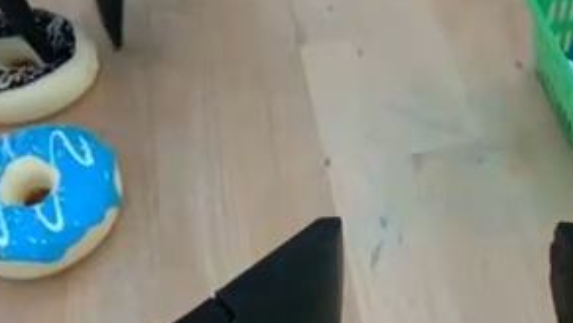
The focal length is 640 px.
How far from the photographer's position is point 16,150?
1.163ft

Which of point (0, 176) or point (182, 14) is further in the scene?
point (182, 14)

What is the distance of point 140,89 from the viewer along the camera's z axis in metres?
0.408

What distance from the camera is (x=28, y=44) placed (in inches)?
15.62

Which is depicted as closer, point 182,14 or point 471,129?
point 471,129

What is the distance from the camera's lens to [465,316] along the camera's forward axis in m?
0.302

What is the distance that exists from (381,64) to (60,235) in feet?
0.672

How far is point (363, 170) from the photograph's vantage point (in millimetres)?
355

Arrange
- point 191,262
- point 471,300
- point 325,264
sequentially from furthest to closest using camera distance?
1. point 191,262
2. point 471,300
3. point 325,264

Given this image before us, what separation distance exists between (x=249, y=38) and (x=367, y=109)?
0.320ft

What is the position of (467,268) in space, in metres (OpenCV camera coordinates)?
(0.092, 0.054, 0.315)

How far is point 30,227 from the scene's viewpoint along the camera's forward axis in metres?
0.329

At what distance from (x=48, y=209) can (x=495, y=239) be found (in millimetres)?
224

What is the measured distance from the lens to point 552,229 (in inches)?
12.58

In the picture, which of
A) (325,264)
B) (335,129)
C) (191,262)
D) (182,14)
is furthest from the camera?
(182,14)

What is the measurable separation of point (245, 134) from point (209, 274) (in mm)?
86

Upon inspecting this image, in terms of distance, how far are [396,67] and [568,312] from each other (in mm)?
312

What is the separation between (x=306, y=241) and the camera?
9.6 centimetres

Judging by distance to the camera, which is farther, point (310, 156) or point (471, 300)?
point (310, 156)

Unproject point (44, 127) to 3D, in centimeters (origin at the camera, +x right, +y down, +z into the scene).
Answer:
(-12.7, -1.9, 36.4)

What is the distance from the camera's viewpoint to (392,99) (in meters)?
0.379

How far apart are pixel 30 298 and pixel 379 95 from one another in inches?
8.47

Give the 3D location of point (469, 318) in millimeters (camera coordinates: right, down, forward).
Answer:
(89, 76, 301)
